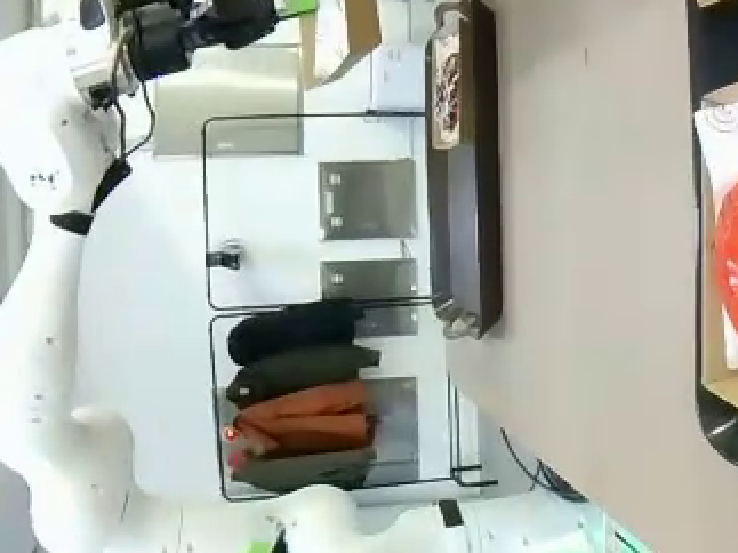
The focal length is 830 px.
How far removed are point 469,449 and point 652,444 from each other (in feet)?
12.617

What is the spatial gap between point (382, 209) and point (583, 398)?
3560mm

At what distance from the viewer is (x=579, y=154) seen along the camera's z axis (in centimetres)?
64.1

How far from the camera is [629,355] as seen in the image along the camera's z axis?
0.559 metres

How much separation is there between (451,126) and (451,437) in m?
3.495

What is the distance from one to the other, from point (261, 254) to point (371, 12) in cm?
351.9

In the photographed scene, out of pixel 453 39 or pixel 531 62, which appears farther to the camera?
pixel 453 39

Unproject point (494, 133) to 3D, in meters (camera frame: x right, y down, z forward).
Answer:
(0.132, -0.154, 0.873)

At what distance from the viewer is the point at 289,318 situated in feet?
13.464

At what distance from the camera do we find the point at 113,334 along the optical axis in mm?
3963

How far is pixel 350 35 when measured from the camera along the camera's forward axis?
62.7cm

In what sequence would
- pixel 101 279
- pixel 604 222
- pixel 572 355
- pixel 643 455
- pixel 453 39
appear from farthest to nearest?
pixel 101 279
pixel 453 39
pixel 572 355
pixel 604 222
pixel 643 455

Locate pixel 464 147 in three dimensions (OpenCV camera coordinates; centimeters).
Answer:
(10.6, -14.6, 92.7)

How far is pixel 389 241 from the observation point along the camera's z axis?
420.3 centimetres

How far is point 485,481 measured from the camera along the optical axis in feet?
13.918

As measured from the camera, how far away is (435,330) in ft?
13.928

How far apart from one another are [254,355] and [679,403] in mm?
3676

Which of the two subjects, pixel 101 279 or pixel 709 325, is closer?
pixel 709 325

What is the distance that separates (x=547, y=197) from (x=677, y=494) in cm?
31.7

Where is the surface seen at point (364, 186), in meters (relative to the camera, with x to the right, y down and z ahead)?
(-0.028, -0.450, 4.147)

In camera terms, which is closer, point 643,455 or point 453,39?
point 643,455

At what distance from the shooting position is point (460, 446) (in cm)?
427.0

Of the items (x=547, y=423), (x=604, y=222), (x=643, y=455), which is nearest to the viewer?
(x=643, y=455)
